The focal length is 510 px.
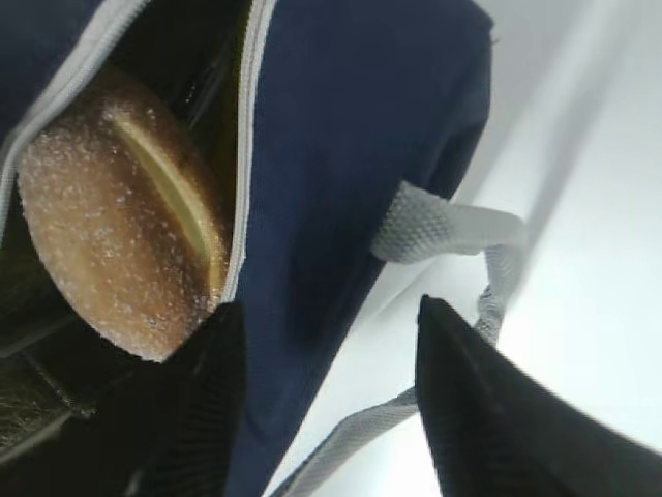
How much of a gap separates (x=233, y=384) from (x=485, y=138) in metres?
0.222

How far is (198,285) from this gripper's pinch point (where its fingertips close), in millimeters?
52

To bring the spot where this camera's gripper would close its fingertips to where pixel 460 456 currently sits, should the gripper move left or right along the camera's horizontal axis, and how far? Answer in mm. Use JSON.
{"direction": "right", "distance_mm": 23}

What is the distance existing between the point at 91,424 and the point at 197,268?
8.3cm

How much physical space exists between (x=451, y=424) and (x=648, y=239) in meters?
0.211

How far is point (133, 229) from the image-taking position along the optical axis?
0.146 meters

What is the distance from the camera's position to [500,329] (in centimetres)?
28.4

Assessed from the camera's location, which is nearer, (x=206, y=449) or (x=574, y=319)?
(x=206, y=449)

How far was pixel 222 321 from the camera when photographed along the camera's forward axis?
0.104 m

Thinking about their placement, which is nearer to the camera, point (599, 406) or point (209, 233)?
point (209, 233)

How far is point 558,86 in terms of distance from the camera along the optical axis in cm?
26.7

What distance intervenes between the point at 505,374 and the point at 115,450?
60 mm

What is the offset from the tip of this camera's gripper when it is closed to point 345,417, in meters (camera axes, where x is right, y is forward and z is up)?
(0.009, 0.199, -0.093)

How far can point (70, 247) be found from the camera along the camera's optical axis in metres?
0.149

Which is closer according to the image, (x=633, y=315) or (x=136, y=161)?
(x=136, y=161)

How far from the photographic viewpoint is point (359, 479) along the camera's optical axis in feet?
1.069

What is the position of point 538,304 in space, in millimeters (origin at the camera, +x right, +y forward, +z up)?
(111, 276, -41)

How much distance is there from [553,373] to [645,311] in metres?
0.056

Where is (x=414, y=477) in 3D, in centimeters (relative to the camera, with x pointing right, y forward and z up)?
(4.9, 31.0, -15.0)

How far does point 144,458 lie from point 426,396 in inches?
2.52

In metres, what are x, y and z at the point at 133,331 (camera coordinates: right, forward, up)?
(-0.060, 0.153, -0.031)

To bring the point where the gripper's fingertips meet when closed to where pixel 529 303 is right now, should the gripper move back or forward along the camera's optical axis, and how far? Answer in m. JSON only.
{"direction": "forward", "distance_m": 0.156}

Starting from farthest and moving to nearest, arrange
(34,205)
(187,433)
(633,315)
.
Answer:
(633,315), (34,205), (187,433)

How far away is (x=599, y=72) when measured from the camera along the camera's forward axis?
0.851 feet

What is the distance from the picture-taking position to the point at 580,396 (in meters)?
0.269

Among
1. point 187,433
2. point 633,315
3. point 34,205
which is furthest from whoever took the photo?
point 633,315

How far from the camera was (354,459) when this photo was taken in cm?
32.5
